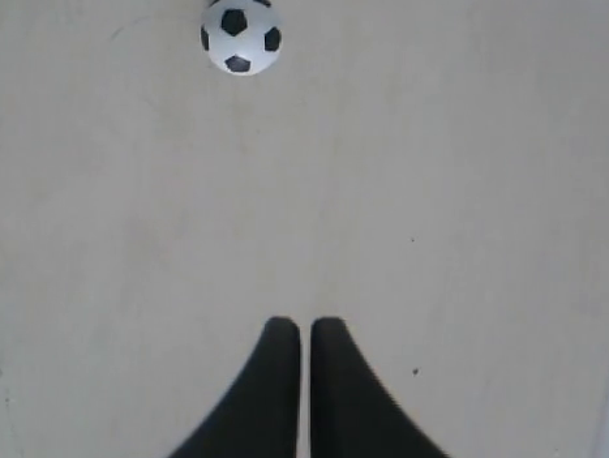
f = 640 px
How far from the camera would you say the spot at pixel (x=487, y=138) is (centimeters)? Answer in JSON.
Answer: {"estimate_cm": 36.8}
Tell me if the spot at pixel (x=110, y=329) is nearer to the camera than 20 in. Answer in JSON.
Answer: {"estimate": true}
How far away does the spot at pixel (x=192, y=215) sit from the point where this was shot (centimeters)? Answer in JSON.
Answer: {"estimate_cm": 30.1}
